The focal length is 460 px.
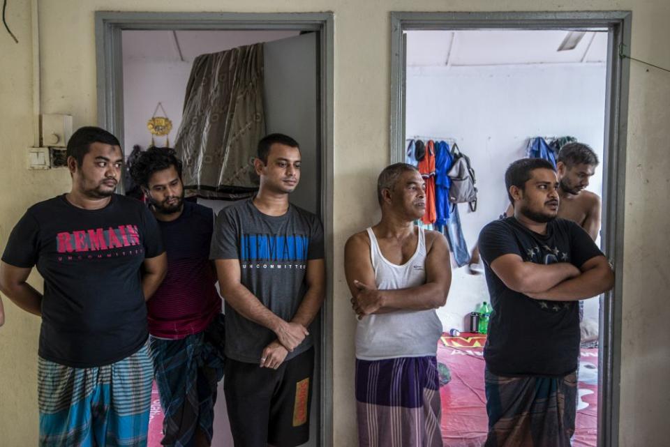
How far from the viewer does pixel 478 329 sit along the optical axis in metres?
4.56

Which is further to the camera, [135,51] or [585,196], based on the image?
[135,51]

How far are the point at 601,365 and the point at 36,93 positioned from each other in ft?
9.35

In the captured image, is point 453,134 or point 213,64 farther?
point 453,134

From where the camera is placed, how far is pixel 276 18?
2041mm

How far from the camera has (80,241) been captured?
68.2 inches

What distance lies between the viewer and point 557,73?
14.7 ft

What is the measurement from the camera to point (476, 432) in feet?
8.87

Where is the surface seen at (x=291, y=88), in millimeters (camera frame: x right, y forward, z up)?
(-219, 2307, 679)

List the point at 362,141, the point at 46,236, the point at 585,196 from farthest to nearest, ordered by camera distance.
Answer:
the point at 585,196 → the point at 362,141 → the point at 46,236

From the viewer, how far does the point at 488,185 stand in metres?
4.61

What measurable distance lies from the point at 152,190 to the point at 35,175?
0.55 m

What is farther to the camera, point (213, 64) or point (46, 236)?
point (213, 64)

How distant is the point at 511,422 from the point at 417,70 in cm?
354

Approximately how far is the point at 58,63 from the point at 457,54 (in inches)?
136

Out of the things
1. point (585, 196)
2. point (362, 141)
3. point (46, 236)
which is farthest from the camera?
point (585, 196)

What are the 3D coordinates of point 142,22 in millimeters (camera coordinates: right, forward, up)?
(-861, 2059, 900)

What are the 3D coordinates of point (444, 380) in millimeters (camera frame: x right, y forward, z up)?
(810, 3410, -1165)

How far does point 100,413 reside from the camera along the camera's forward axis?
5.84 feet

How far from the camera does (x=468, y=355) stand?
156 inches

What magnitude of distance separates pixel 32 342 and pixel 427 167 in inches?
135

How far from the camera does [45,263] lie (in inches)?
67.9

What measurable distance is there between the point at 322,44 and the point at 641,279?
1792 millimetres
